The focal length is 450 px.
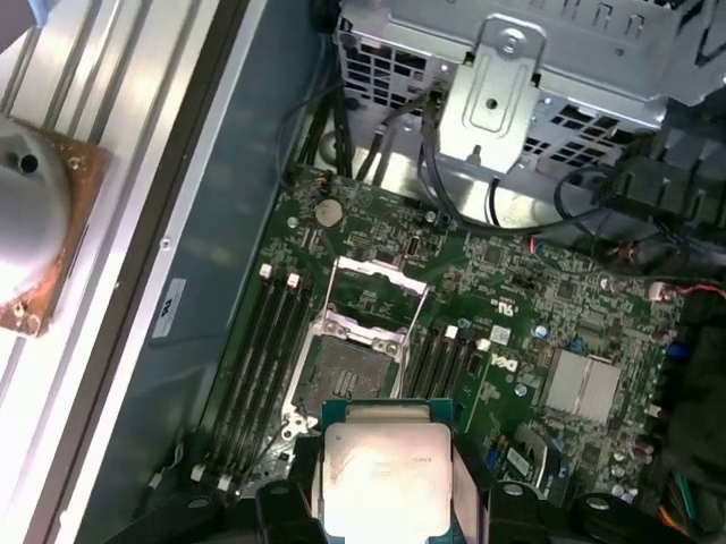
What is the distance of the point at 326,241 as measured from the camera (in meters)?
0.33

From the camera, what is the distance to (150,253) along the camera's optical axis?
18.0 cm

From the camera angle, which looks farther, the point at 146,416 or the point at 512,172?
the point at 512,172

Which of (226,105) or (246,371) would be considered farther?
(246,371)

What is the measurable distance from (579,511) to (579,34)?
25.4cm

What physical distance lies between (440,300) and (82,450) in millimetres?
231

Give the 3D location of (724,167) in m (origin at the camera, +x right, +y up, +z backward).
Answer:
(0.207, 0.062, -0.253)

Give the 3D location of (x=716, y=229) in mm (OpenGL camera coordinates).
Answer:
(202, 27, -253)

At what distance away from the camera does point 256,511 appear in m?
0.10

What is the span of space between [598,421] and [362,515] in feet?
0.76

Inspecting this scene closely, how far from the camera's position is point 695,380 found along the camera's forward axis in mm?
283

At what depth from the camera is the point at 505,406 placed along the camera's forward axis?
1.051 ft

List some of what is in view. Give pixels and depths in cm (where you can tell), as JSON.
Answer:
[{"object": "cpu cover", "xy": [380, 271]}, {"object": "motherboard", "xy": [499, 273], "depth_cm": 32.7}]

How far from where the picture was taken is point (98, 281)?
35.4 centimetres

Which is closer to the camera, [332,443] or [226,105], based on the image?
[332,443]

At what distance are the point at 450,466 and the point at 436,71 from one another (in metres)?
0.22

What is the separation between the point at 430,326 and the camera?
0.32 m

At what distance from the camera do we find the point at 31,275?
333mm
